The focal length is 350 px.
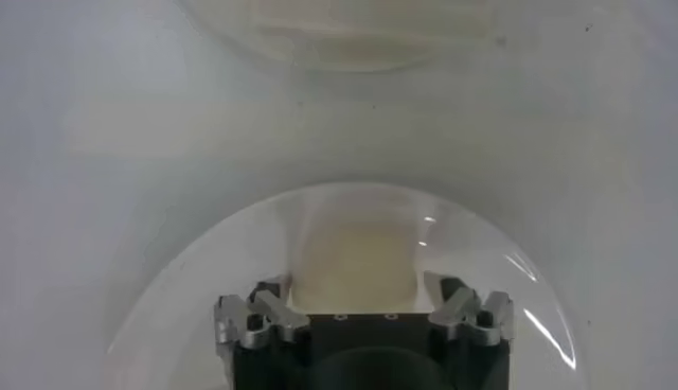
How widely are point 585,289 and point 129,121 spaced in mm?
348

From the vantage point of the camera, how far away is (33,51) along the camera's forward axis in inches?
8.70

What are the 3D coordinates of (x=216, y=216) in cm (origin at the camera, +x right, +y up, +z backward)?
(-8.3, -1.0, -23.2)

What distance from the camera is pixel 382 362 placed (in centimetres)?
12.8

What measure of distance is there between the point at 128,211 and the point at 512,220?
0.876ft

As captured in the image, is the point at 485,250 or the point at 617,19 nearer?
the point at 485,250

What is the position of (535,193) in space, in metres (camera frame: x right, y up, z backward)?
(0.146, 0.006, -0.261)

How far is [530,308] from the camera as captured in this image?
24.5cm

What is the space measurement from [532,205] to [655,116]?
12.8 centimetres

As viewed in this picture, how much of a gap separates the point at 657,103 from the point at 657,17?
0.224 ft

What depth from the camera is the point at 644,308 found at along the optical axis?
27.1cm

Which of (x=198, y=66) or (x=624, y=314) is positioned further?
(x=624, y=314)

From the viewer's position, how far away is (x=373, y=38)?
0.811ft

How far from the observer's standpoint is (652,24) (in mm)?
275

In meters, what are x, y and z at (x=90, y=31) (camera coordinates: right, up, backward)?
(-0.164, 0.111, -0.225)

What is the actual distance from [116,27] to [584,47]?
0.339 m

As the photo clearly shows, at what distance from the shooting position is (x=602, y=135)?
0.883 ft

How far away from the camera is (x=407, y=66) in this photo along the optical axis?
0.822 ft

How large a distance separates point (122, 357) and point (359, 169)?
0.187m

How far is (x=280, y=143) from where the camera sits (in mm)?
238
